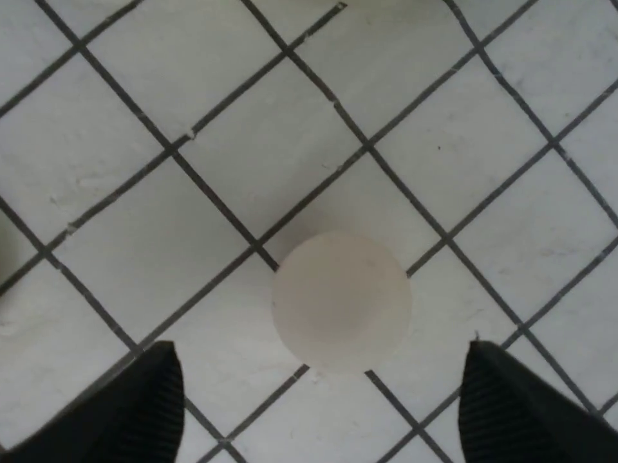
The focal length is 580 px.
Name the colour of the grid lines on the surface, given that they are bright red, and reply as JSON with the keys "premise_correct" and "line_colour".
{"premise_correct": false, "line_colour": "dark grey"}

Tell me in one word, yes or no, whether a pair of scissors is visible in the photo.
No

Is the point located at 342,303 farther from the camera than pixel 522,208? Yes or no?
no

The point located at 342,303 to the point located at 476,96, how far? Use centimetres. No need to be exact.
9 cm

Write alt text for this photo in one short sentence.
A pale, round object sits on a white surface with dark grid lines, between two black gripper fingers.

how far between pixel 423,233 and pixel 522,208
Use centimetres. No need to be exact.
3 cm

